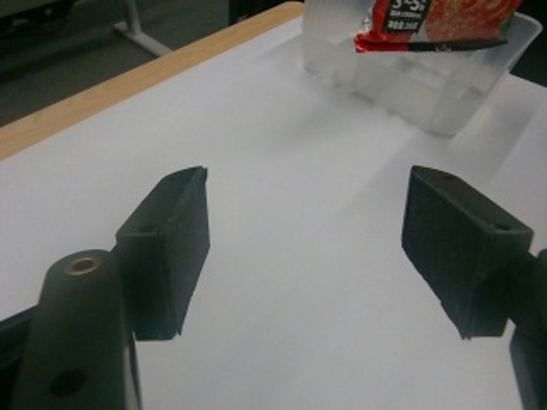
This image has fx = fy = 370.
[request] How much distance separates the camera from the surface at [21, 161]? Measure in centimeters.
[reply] about 34.8 centimeters
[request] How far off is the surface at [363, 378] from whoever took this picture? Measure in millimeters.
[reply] about 240 millimeters
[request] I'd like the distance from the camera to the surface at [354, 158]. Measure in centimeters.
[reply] about 37.5 centimeters
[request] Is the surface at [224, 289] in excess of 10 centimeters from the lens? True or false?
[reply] true
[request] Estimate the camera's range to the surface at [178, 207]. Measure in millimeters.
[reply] about 82 millimeters
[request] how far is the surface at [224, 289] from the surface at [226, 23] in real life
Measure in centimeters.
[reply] about 197.0 centimeters
